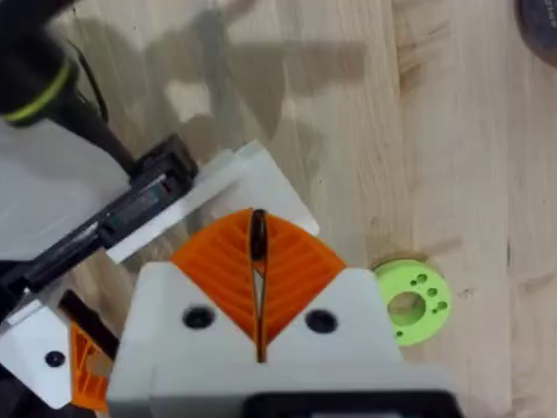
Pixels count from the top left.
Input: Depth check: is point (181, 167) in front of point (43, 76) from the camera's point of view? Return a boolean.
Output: false
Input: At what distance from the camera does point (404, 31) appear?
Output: roughly 35.0 centimeters
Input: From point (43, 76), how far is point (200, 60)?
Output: roughly 27.7 centimeters
